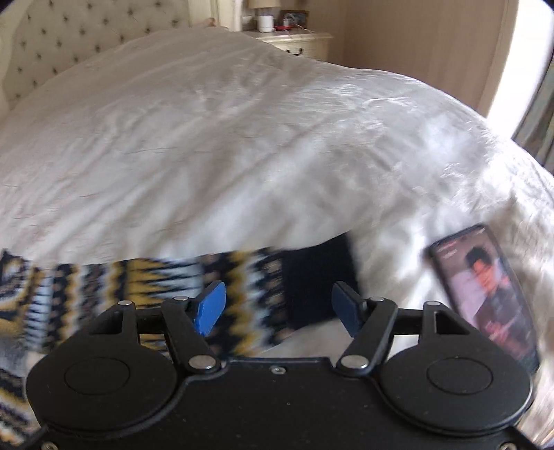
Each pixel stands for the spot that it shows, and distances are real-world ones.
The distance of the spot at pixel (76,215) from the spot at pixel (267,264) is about 34.5 cm.
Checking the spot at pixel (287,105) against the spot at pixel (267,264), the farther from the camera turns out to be the spot at pixel (287,105).
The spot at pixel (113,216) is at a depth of 29.9 cm.
